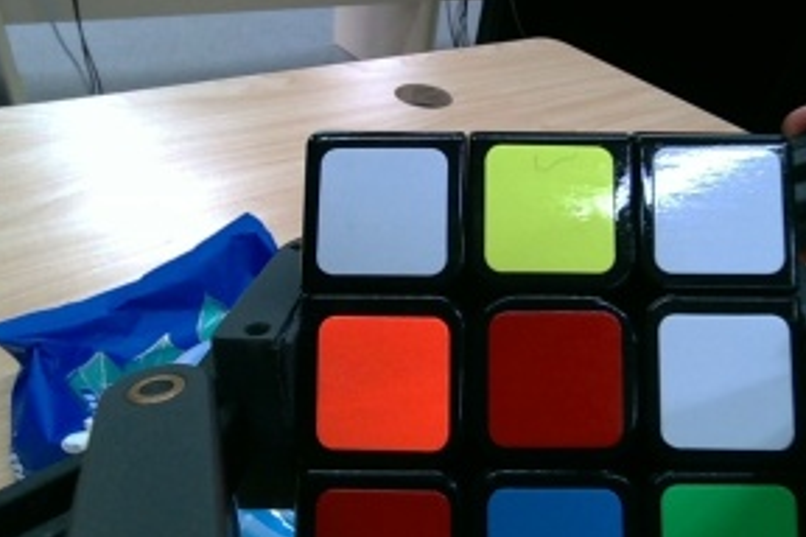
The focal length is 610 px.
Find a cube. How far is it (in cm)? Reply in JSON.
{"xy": [552, 373], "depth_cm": 7.4}
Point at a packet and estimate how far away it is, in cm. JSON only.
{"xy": [132, 334], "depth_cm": 24.0}
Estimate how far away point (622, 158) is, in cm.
7.8
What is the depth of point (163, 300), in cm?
25.0
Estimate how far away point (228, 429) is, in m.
0.070
